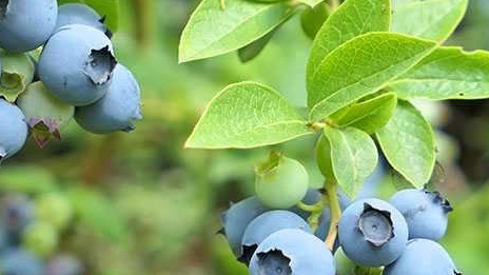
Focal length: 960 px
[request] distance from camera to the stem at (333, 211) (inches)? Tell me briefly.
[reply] About 6.0 inches from the camera.
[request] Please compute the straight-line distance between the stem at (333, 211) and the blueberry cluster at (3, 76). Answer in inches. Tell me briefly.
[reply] 2.2 inches or so.
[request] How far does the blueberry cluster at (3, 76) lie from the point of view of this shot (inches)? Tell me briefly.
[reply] Maybe 5.8 inches.
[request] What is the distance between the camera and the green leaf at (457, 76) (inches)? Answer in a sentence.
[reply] The green leaf at (457, 76) sits about 6.1 inches away.
